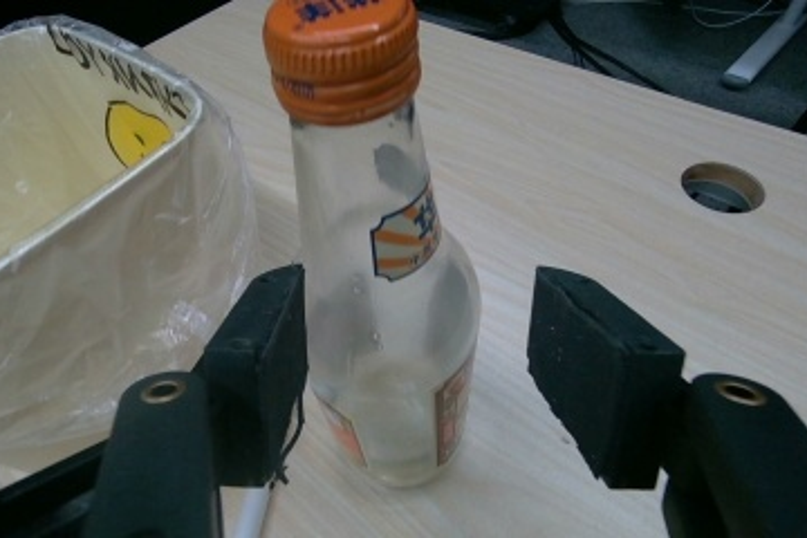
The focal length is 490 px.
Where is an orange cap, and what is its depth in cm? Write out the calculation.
Position in the image: (341, 50)
Edges: (270, 62), (418, 62)
Size in the image = 418 - 270 = 148 px
Actual size ≈ 2.6 cm
Distance from the camera = focal length · actual size / size in the image = 490 · 2.6 / 148 = 8.6 cm
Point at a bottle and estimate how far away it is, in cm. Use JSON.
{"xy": [391, 285], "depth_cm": 12.1}
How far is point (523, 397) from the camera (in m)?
0.251
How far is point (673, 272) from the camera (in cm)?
28.9
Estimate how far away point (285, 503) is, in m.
0.231
